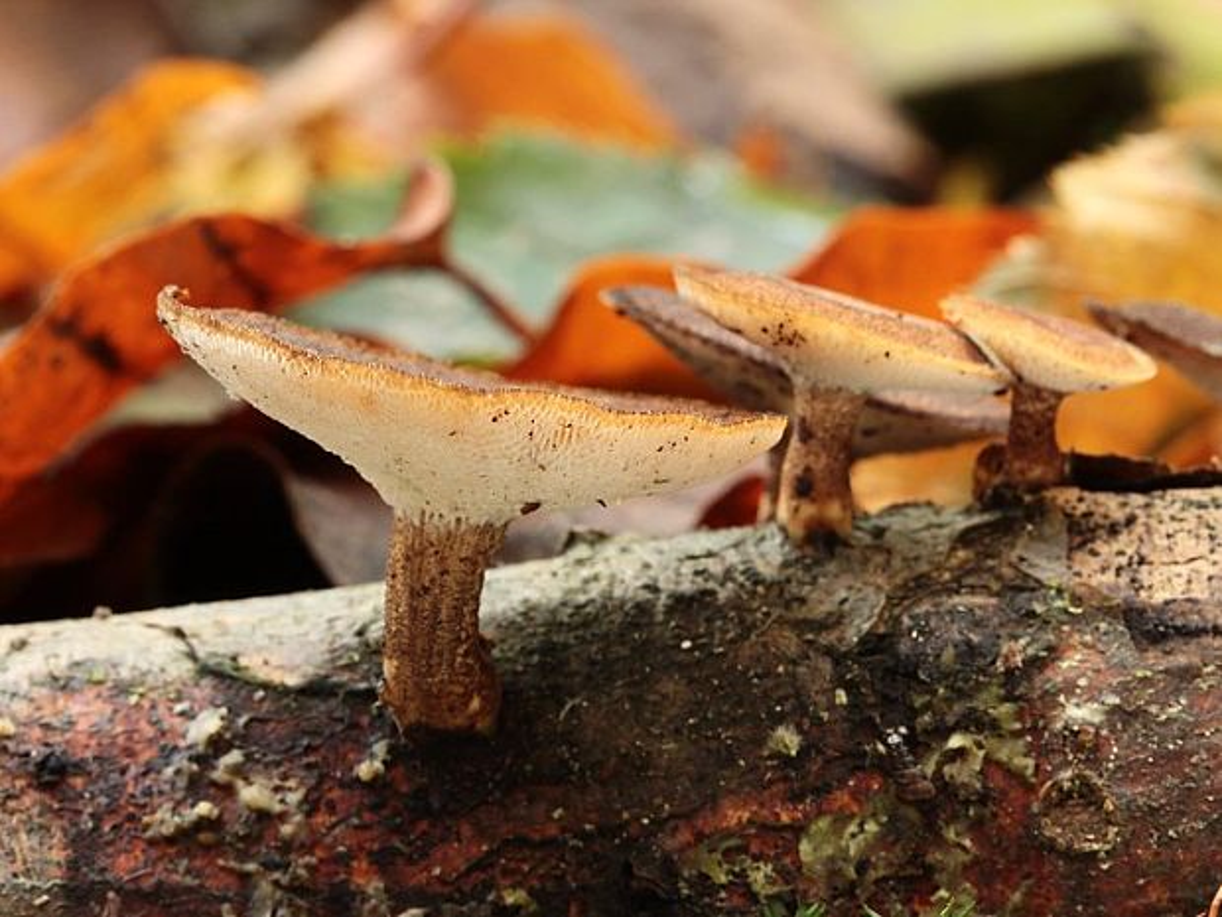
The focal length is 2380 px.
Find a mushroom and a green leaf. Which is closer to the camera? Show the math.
Mushroom: at (454, 472), depth ≈ 13.9 cm
Green leaf: at (552, 231), depth ≈ 27.0 cm
Comparison: 13.9 < 27.0
Closer: mushroom
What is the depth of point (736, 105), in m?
0.403
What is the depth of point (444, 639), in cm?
14.7
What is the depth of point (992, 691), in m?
0.149
